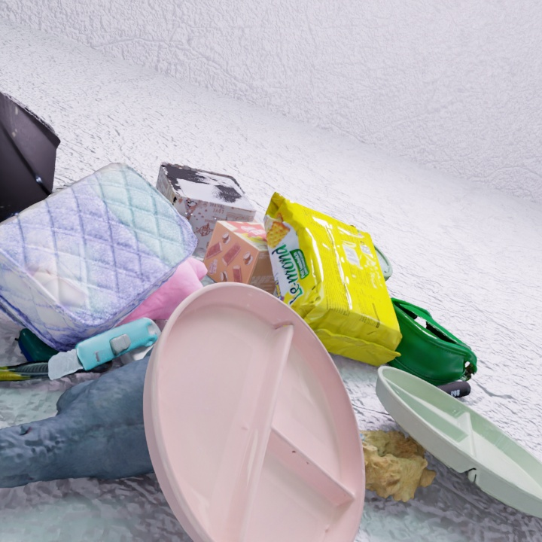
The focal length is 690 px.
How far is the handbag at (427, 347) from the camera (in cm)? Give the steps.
Opposite edges: (391, 299), (476, 372)
Real span across the line of sight ≈ 15.0 cm
Span in pixels = √((476 − 391)² + (372 − 299)²) = 112 px
Distance from the camera = focal length × real span ÷ span in pixels = 690 × 15.0 ÷ 112 = 92.4 cm
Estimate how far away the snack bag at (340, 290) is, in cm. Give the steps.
Opposite edges: (275, 193), (393, 359)
Real span across the line of sight ≈ 26.3 cm
Span in pixels = √((393 − 275)² + (359 − 193)²) = 204 px
Distance from the camera = focal length × real span ÷ span in pixels = 690 × 26.3 ÷ 204 = 89.0 cm
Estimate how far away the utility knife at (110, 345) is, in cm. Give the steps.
Opposite edges: (47, 370), (159, 328)
Real span across the line of sight ≈ 10.5 cm
Span in pixels = √((159 − 47)² + (370 − 328)²) = 120 px
Distance from the camera = focal length × real span ÷ span in pixels = 690 × 10.5 ÷ 120 = 60.4 cm
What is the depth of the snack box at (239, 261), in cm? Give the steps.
Opposite edges: (217, 221), (272, 293)
Real span across the line of sight ≈ 12.6 cm
Span in pixels = √((272 − 217)² + (293 − 221)²) = 91 px
Distance from the camera = focal length × real span ÷ span in pixels = 690 × 12.6 ÷ 91 = 95.5 cm
